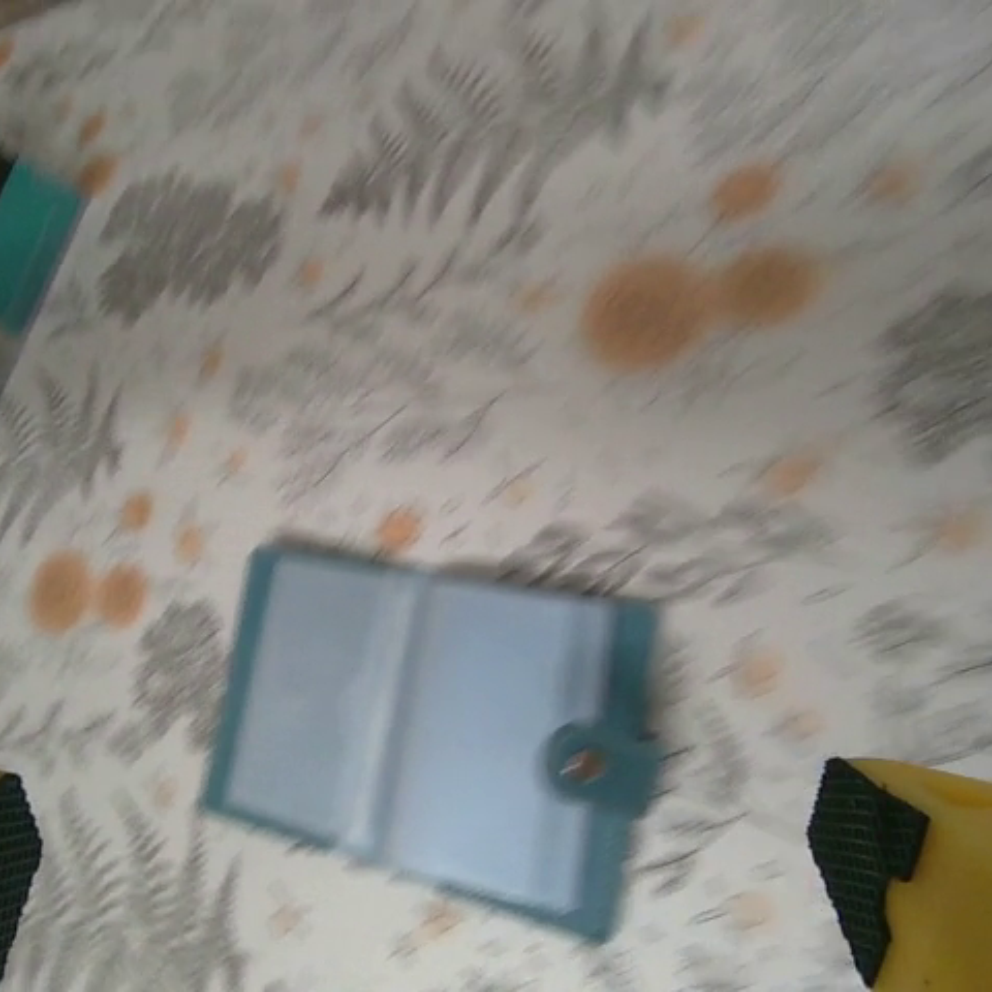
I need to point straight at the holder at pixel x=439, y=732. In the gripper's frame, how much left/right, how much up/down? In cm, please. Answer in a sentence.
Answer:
To center the holder at pixel x=439, y=732 on the tool axis, the gripper moves 0.9cm to the right and 11.7cm down.
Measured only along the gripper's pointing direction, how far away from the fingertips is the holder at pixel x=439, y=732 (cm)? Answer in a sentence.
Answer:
Ignoring sideways offset, the holder at pixel x=439, y=732 is ahead of the fingertips along the gripper's pointing direction by 14.5cm.
